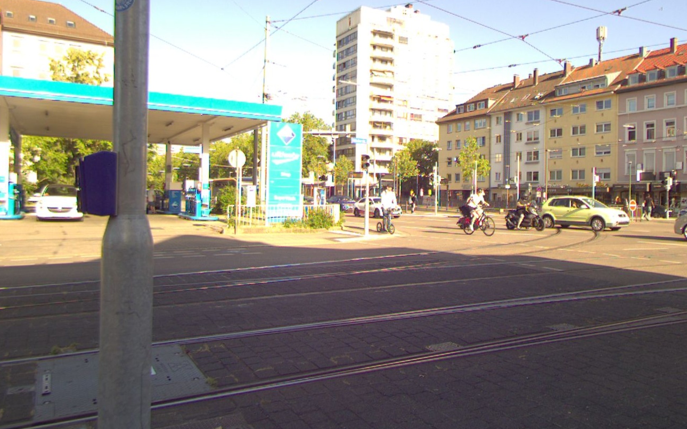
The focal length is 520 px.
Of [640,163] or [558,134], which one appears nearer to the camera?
[640,163]

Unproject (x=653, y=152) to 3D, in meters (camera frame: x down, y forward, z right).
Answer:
(-6.74, 58.32, 35.13)

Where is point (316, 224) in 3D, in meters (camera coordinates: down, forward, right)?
(0.36, 19.67, -1.00)

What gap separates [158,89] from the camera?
70.7ft

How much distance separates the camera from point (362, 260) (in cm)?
1059

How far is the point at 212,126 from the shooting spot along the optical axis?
28950 mm

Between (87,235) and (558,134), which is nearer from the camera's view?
(87,235)

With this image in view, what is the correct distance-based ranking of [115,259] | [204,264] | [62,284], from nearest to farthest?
[62,284], [204,264], [115,259]

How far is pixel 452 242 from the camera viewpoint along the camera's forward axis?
14513mm

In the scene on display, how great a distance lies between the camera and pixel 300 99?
3311cm

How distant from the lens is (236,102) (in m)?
23.1

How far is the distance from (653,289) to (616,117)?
6248cm

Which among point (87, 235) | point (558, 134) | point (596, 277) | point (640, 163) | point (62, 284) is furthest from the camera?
point (558, 134)

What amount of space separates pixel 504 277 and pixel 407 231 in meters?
11.4

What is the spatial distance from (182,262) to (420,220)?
18.9 m

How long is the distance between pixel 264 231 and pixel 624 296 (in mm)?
12503

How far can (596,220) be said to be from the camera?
2284 centimetres

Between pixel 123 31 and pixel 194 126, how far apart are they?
2935cm

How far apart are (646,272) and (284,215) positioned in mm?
12355

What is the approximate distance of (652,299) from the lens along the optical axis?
6.93 m

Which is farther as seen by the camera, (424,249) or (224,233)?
(224,233)

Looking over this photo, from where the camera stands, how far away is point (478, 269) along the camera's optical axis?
9.40 metres

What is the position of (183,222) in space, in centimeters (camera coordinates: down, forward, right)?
(30, 2081, -626)
